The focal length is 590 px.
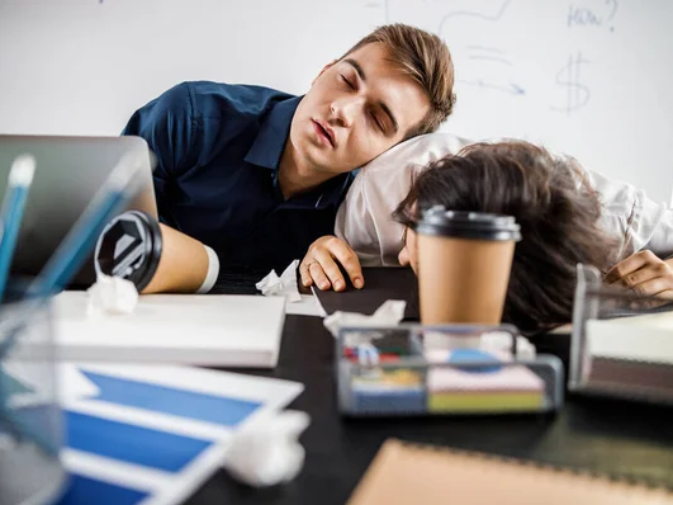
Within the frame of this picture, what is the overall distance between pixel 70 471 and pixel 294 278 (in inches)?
19.8

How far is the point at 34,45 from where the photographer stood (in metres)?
1.83

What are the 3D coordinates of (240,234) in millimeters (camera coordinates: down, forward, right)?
(-39, 1251, -203)

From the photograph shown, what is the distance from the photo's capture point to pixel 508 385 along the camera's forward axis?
0.37 metres

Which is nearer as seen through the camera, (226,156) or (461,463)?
(461,463)

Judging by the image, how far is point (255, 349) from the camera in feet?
1.47

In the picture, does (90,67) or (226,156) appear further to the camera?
(90,67)

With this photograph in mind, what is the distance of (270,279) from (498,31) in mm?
1452

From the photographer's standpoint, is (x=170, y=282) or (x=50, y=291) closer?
(x=50, y=291)

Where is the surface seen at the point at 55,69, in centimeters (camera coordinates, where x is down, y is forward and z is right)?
(-57, 185, -87)

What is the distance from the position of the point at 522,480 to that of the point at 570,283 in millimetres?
333

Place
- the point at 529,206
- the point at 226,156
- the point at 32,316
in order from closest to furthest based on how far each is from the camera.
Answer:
the point at 32,316, the point at 529,206, the point at 226,156

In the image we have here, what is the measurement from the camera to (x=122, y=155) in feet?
2.21

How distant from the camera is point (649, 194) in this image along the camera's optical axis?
199 cm

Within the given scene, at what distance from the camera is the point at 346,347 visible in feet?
1.41

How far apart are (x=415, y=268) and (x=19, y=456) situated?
1.36 ft

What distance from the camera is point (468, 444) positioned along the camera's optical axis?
0.33 metres

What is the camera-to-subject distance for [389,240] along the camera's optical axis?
960 millimetres

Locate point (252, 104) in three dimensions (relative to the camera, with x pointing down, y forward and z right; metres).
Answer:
(-0.33, 1.32, -0.19)

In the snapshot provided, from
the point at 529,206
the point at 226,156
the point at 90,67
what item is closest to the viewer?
the point at 529,206

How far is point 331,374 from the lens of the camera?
439 millimetres

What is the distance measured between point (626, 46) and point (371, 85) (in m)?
1.26

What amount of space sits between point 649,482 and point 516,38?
71.6 inches
